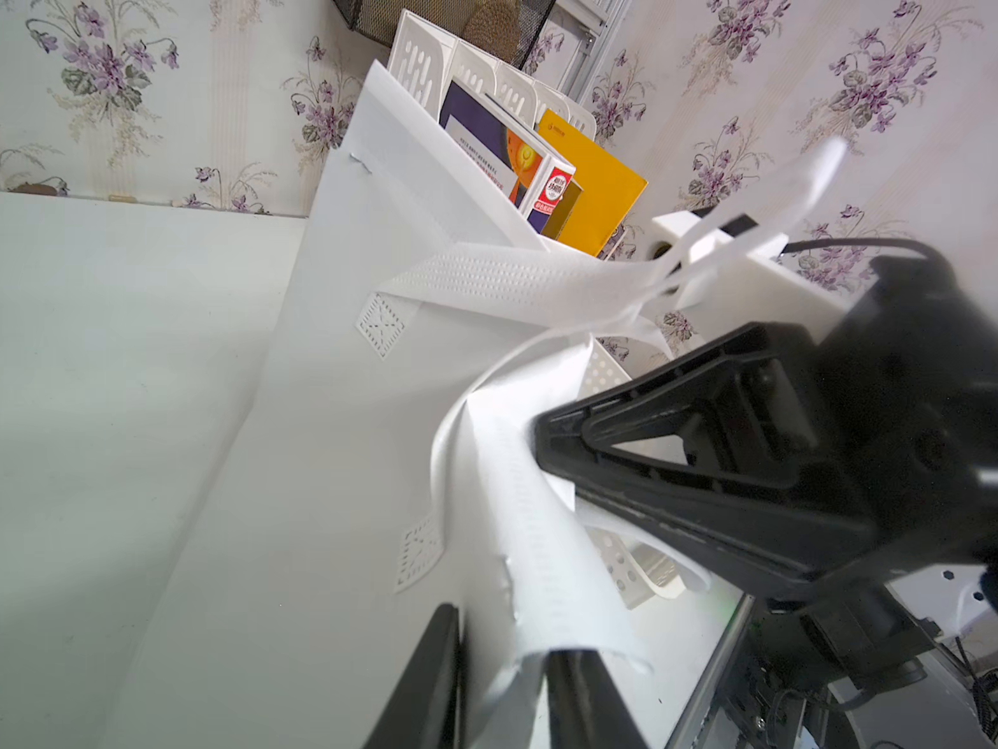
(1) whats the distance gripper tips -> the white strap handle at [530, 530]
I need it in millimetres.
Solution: About 22 mm
